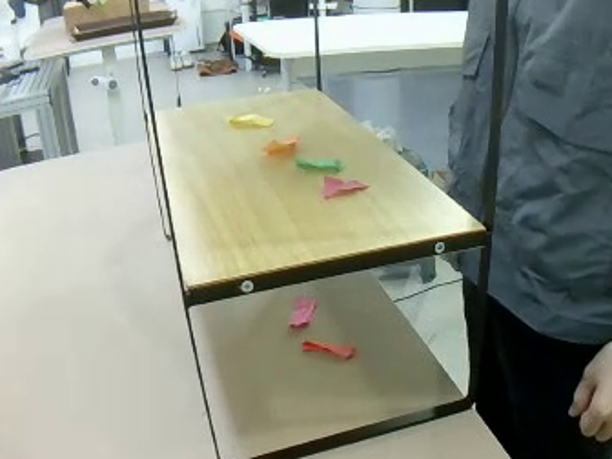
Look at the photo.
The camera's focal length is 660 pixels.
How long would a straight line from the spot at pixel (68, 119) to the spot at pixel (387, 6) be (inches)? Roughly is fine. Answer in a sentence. In the real scene, the spot at pixel (68, 119) and the spot at pixel (387, 6) are separated by 143 in, point to point.
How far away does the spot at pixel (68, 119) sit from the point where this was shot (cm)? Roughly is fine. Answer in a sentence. The estimated depth of the spot at pixel (68, 119) from the camera is 277 cm.
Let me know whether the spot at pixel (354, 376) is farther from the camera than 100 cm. Nope
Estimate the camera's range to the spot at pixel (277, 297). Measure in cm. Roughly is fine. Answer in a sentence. Along the camera's viewing axis, the spot at pixel (277, 297) is 67 cm out.
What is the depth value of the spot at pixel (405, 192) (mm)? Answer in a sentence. Along the camera's viewing axis, the spot at pixel (405, 192) is 483 mm out.
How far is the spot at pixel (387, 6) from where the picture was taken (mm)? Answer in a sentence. Seen from the camera, the spot at pixel (387, 6) lies at a depth of 5598 mm.
